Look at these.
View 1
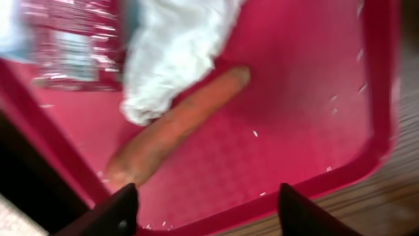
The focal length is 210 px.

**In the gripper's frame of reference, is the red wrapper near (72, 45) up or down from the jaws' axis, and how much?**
up by 5.7 cm

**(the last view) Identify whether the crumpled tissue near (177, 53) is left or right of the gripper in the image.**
left

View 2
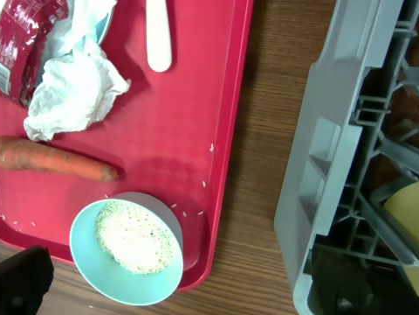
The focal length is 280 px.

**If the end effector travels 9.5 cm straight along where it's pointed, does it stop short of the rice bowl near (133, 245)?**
yes

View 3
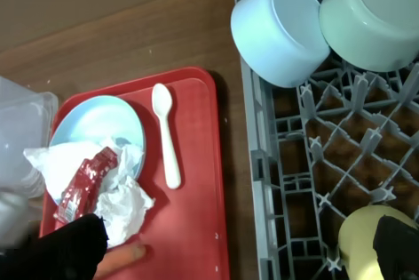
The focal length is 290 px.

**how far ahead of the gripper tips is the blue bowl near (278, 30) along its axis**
approx. 21.4 cm

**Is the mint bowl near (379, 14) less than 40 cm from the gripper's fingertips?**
yes

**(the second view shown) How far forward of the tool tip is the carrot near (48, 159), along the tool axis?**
approx. 19.0 cm

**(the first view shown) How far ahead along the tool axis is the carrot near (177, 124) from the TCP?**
approx. 7.2 cm

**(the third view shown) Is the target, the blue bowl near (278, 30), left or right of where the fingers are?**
right

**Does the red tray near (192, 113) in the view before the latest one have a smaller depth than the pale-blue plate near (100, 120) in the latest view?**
yes

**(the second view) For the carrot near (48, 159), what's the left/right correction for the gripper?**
left by 13.7 cm

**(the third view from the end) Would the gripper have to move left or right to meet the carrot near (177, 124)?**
left

